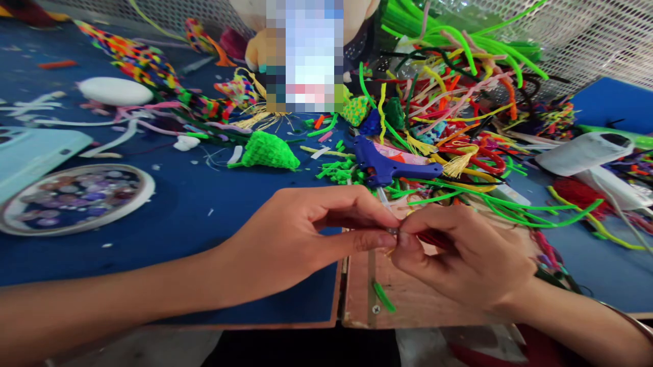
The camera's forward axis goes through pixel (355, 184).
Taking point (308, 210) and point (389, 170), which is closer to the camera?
point (308, 210)

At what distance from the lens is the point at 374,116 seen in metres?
0.26

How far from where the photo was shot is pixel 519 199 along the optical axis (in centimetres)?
24.3

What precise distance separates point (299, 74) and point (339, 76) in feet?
0.57

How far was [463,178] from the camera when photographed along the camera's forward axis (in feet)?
0.88

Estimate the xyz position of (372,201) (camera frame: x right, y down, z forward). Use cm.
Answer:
(1.0, 1.3, 9.6)

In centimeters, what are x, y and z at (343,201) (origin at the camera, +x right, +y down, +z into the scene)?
(-0.6, 1.2, 9.2)

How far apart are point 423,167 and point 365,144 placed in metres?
0.09

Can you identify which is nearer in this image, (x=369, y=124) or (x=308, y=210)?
(x=308, y=210)

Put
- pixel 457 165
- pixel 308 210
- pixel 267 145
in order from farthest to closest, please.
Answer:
pixel 457 165 > pixel 267 145 > pixel 308 210

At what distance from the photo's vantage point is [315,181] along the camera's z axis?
201 mm

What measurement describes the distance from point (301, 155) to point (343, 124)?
0.12 m

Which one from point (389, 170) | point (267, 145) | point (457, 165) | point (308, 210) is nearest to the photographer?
point (308, 210)

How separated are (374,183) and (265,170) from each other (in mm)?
133

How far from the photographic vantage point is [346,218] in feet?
0.39

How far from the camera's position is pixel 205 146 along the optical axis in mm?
203

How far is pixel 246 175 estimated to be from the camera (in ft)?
0.62

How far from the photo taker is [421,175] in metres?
0.21

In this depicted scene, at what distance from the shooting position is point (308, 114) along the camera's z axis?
28.4cm

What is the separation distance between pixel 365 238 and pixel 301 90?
1.496 ft

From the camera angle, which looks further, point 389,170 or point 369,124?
point 369,124

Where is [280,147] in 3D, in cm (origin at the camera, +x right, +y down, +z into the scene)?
(-8.3, -5.6, 18.1)

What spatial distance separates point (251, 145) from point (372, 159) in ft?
0.44
